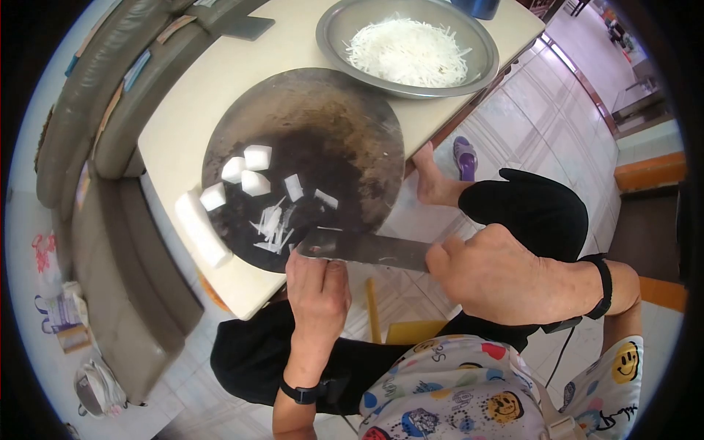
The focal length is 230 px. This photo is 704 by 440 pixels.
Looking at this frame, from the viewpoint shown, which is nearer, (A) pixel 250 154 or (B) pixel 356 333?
(A) pixel 250 154

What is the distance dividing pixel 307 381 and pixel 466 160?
2.727ft

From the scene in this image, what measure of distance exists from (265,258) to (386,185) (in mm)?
186

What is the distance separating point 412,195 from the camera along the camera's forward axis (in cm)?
76.2

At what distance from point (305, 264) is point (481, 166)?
2.571 feet

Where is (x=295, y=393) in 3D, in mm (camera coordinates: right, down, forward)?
(-78, 231, 255)

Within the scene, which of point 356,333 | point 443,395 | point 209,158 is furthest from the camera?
point 356,333

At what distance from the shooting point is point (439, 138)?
618 millimetres

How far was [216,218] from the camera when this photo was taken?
299 mm

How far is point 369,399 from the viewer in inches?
12.28

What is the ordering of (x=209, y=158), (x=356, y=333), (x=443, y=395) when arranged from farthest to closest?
(x=356, y=333)
(x=209, y=158)
(x=443, y=395)

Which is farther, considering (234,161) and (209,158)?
(209,158)

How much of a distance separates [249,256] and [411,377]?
30.3 centimetres

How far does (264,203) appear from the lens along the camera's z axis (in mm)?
288

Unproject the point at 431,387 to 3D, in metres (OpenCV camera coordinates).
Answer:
(0.122, 0.234, 0.265)

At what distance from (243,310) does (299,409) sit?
18.8cm

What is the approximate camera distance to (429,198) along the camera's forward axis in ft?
1.973

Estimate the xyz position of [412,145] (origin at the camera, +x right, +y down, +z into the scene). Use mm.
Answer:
(90, -127, 306)

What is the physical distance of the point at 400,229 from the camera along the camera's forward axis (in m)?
0.764

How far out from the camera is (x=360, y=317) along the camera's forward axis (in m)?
0.774

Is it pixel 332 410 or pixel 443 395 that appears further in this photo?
pixel 332 410

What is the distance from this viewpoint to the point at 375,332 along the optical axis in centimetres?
54.9

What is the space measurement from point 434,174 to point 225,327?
1.981 feet
